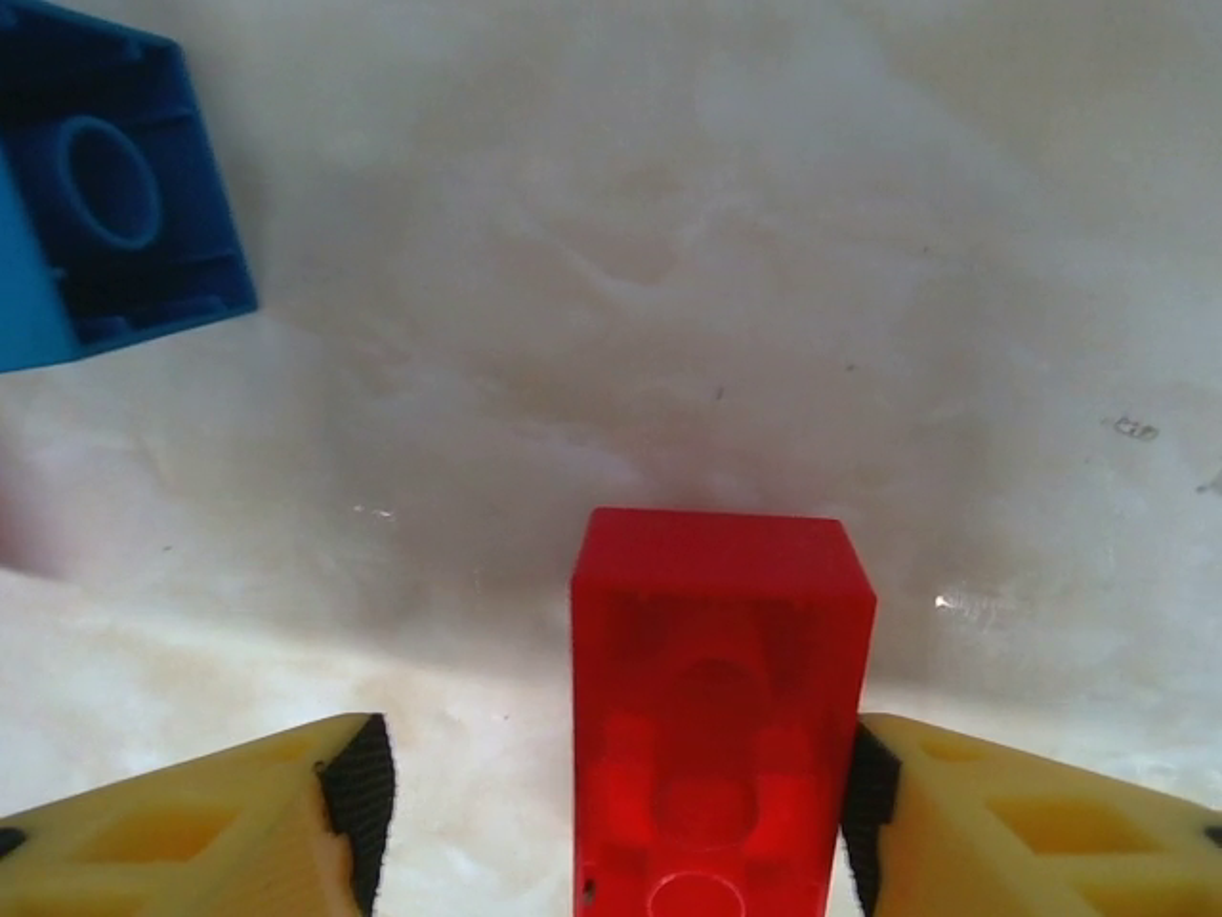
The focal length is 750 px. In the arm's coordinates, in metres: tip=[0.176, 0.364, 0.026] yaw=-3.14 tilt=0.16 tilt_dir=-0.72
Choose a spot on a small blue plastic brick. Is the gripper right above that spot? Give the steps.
Small blue plastic brick: pixel (121, 249)
Going straight down, the gripper lands at: (616, 750)
Offset right in the picture ≈ -0.050 m
Offset up in the picture ≈ 0.060 m
Picture right, in the arm's axes = (cos(yaw), sin(yaw)) = (cos(-3.14), sin(-3.14)) = (-1.000, -0.002)
Picture up, in the arm's axes = (-sin(yaw), cos(yaw)) = (0.002, -1.000)
Move = offset right × picture right + offset up × picture up = -0.050 × (-1.000, -0.002) + 0.060 × (0.002, -1.000) = (0.050, -0.060) m
Target = tip + move = (0.176, 0.364) + (0.050, -0.060) = (0.226, 0.304) m
Length of the move = √(0.050² + (-0.060)²) = 0.078 m
Lined up (within 0.02 m)? 0.078 ≥ 0.02, so no
